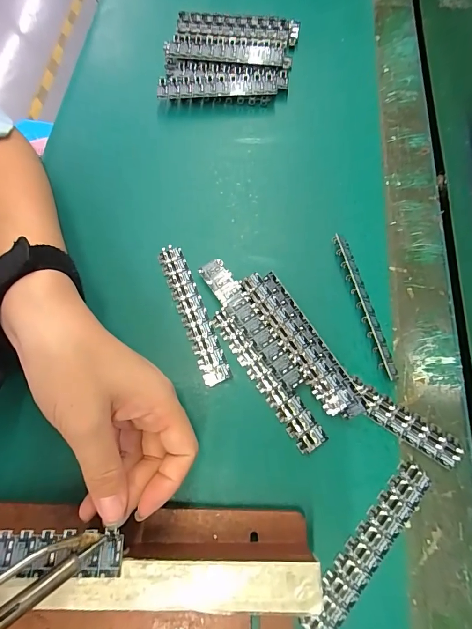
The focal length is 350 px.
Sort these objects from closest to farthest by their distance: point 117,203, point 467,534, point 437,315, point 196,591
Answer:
point 196,591
point 467,534
point 437,315
point 117,203

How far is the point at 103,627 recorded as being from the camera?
0.199m

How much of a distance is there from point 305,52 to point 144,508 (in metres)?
0.415

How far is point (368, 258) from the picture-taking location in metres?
0.275

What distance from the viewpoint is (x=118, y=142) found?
332 millimetres

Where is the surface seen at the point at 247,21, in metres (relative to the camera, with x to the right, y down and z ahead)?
(0.011, -0.283, 0.318)

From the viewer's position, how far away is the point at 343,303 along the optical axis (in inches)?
10.39

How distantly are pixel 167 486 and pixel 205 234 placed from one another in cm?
17.9

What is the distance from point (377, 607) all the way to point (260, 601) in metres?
0.079

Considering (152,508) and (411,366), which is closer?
(152,508)

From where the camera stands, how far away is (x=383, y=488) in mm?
228

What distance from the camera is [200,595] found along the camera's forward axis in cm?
17.8

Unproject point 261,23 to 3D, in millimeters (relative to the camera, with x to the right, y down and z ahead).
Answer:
(25, -280, 318)

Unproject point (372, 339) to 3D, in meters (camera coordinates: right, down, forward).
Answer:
(0.095, 0.016, 0.253)

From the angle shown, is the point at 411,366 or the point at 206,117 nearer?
the point at 411,366

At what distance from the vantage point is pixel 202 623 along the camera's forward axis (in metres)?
0.201

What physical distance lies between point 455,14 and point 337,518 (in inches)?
20.15

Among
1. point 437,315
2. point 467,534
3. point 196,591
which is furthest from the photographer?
point 437,315

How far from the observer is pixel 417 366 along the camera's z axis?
0.830ft

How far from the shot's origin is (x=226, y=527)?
0.696ft

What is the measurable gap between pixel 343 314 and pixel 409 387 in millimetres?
64

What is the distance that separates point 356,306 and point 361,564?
0.156 m

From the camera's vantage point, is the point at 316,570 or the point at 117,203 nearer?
the point at 316,570
